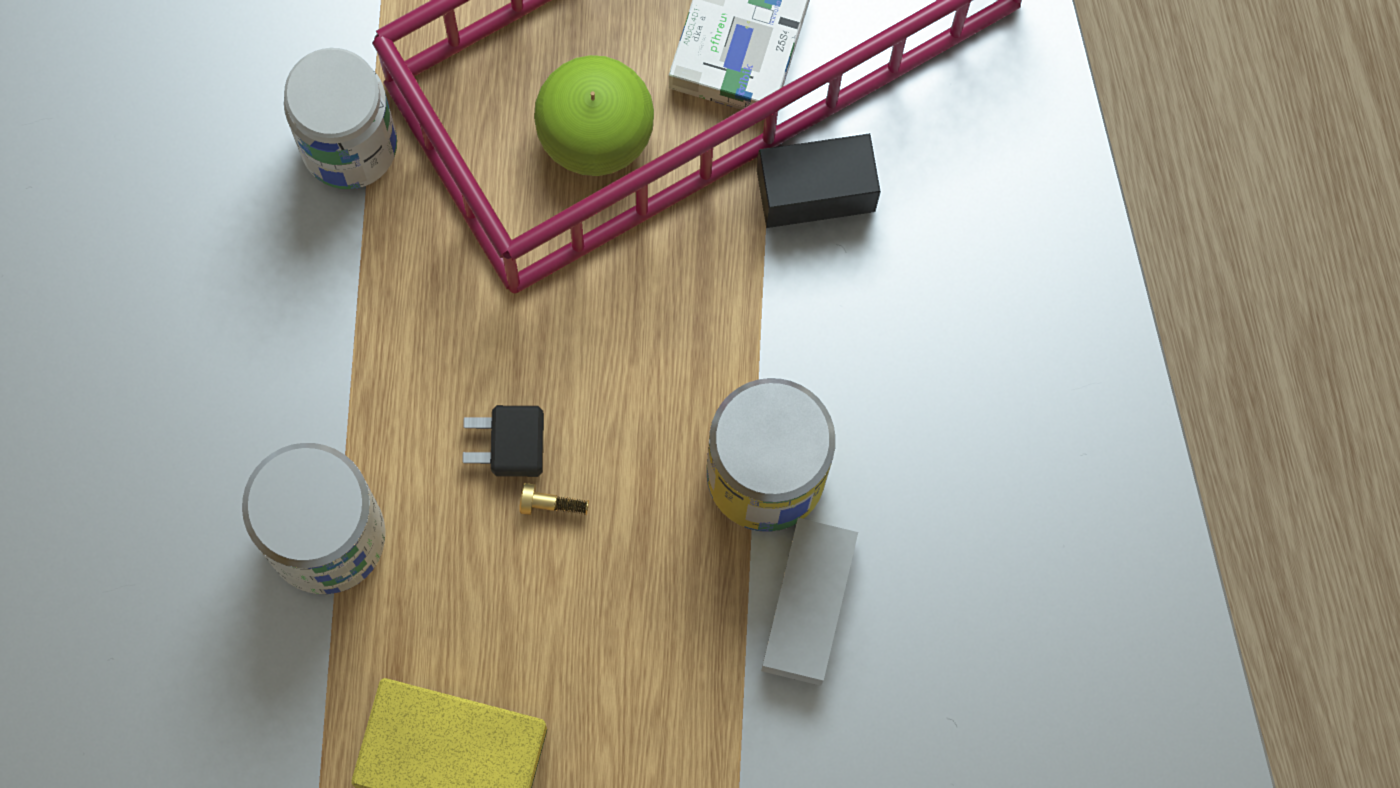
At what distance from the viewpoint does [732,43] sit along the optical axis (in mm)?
1847

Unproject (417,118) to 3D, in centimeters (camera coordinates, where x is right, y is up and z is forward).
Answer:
(-17.1, 16.7, 177.4)

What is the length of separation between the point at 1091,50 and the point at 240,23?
3.966 ft

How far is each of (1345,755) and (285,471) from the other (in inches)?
53.45

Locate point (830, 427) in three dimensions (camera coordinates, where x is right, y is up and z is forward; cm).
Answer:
(7.6, -2.0, 171.2)

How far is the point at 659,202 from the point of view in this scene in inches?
72.38

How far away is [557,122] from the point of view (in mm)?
1799

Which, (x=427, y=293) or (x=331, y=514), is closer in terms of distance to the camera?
(x=331, y=514)

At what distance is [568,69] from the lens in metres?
1.81

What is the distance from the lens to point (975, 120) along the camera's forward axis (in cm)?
186.7

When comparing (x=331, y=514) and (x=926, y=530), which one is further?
(x=926, y=530)

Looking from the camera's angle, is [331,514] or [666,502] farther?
[666,502]

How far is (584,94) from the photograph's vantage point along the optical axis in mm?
1795

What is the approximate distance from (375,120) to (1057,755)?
1.853 feet

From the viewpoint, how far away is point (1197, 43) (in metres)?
2.87

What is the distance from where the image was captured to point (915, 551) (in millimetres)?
1807

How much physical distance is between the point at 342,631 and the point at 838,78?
0.46 meters
